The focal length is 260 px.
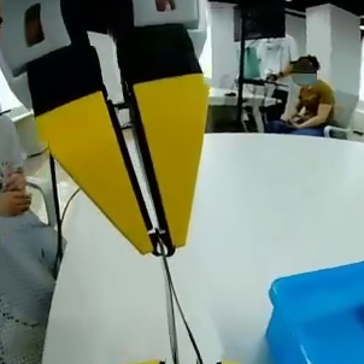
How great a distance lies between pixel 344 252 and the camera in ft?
0.765

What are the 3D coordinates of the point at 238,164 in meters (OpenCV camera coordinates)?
(0.104, -0.035, 0.471)

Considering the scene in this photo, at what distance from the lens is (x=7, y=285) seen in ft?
0.540

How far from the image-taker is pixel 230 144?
600mm

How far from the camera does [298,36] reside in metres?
3.560

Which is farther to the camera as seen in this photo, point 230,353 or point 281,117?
point 281,117

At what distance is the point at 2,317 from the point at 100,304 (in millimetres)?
87

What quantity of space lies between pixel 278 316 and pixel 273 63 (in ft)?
8.328

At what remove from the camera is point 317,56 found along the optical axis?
3.058m

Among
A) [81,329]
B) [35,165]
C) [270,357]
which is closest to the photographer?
[270,357]

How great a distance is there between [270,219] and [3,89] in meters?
4.475

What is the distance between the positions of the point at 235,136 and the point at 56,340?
0.618 m

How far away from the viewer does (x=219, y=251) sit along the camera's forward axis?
0.800 feet

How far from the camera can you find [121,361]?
13.8 centimetres

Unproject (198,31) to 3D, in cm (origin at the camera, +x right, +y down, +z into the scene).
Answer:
(0.5, -5.0, 7.3)

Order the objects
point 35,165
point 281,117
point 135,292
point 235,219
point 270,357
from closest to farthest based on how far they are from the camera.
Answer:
point 270,357
point 135,292
point 235,219
point 281,117
point 35,165

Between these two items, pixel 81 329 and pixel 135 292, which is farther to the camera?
pixel 135 292

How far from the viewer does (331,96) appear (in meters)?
1.696

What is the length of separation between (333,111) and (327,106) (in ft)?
0.238

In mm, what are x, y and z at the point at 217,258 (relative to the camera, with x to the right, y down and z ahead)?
(34, 73, 235)

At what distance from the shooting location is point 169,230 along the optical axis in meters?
0.066

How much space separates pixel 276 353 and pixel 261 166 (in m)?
0.368

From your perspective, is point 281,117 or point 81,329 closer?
point 81,329
